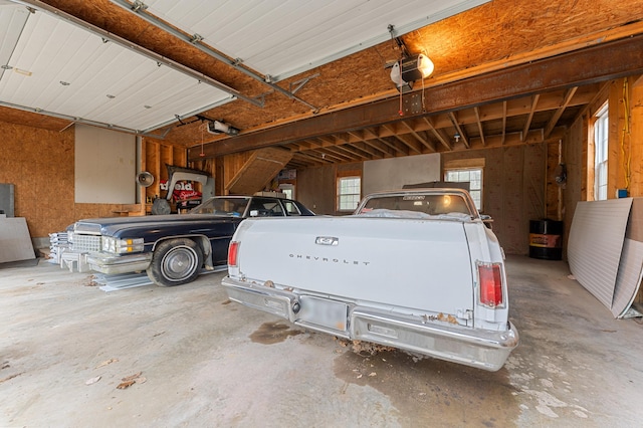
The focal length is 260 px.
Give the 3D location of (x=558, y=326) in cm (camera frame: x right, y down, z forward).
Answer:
(249, 118, 277)

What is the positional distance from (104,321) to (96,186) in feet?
20.2

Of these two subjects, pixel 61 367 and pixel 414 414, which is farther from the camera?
pixel 61 367

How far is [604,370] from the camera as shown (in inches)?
78.4

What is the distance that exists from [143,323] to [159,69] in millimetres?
3326

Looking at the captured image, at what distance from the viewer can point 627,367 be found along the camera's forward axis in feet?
6.68

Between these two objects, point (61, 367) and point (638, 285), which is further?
point (638, 285)

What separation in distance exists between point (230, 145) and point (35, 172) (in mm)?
4544

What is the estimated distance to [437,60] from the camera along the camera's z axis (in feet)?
12.1

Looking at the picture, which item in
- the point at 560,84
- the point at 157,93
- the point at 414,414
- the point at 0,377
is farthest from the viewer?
the point at 157,93

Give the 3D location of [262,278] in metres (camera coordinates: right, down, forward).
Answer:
(-0.50, 0.56, 2.26)

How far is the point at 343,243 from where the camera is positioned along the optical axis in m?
1.89

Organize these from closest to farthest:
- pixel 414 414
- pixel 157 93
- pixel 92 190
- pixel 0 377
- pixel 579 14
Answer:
pixel 414 414 < pixel 0 377 < pixel 579 14 < pixel 157 93 < pixel 92 190

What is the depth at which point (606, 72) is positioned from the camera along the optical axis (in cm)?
325

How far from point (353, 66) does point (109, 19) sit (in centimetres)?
296

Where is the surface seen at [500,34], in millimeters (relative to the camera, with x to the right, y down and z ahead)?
(2108, -2108, 3092)

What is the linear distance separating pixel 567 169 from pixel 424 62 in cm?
567

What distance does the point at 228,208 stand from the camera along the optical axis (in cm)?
508

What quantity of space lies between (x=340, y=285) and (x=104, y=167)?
8.42 metres

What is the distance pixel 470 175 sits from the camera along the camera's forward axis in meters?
8.45

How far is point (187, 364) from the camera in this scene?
2.01m

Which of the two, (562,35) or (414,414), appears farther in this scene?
(562,35)

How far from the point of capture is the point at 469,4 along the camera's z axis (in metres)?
2.48
